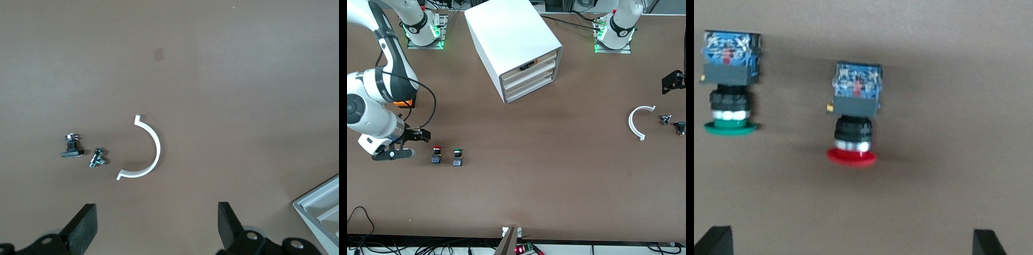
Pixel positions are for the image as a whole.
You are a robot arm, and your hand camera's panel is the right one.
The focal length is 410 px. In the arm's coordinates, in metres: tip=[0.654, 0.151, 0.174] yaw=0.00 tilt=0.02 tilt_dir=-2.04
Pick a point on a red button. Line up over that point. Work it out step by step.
Red button: at (855, 117)
Spot straight below the gripper: (869, 141)
Gap right in the image ≈ -0.011 m
Gap up in the image ≈ 0.018 m
Image right, in the arm's axes = (cos(yaw), sin(yaw)) = (cos(0.00), sin(0.00)) = (1.000, 0.000)
Image up, in the arm's axes = (-sin(yaw), cos(yaw)) = (0.000, 1.000)
Move = gap right × image right + gap up × image up = -0.011 × (1.000, 0.000) + 0.018 × (0.000, 1.000) = (-0.011, 0.018) m
Target = tip + move = (0.654, 0.151) + (-0.011, 0.018) = (0.643, 0.169) m
Length of the move = √((-0.011)² + 0.018²) = 0.021 m
Lined up before the move (within 0.02 m)? 0.021 ≥ 0.02, so no
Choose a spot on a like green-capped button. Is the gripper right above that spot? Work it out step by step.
Like green-capped button: at (730, 89)
Spot straight below the gripper: (869, 141)
Gap right in the image ≈ -0.104 m
Gap up in the image ≈ 0.041 m
Image right, in the arm's axes = (cos(yaw), sin(yaw)) = (cos(0.00), sin(0.00)) = (1.000, 0.000)
Image up, in the arm's axes = (-sin(yaw), cos(yaw)) = (0.000, 1.000)
Move = gap right × image right + gap up × image up = -0.104 × (1.000, 0.000) + 0.041 × (0.000, 1.000) = (-0.104, 0.041) m
Target = tip + move = (0.654, 0.151) + (-0.104, 0.041) = (0.550, 0.192) m
Length of the move = √((-0.104)² + 0.041²) = 0.112 m
Lined up (within 0.02 m)? 0.112 ≥ 0.02, so no
